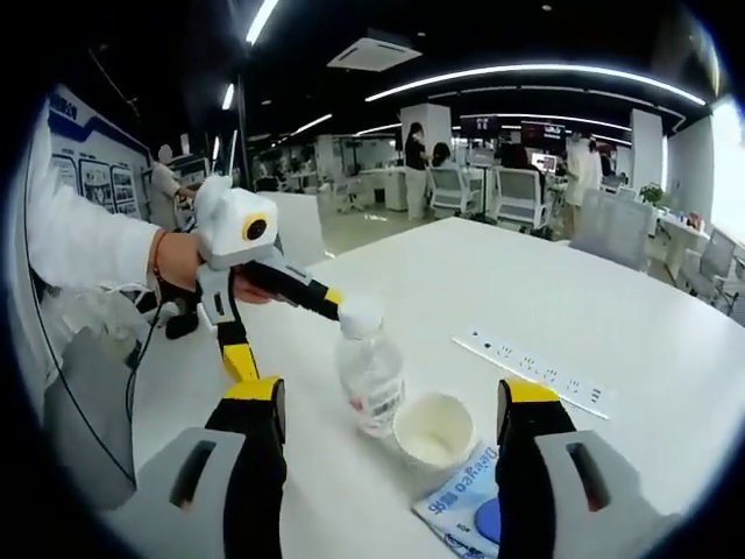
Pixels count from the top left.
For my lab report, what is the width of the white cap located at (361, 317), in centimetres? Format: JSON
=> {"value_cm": 3.2}
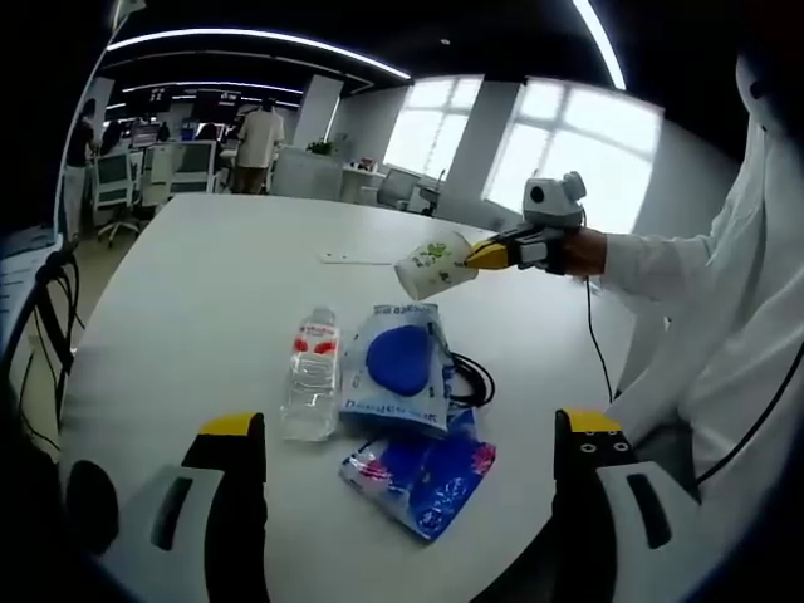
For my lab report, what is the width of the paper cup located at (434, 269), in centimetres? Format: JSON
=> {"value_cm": 5.7}
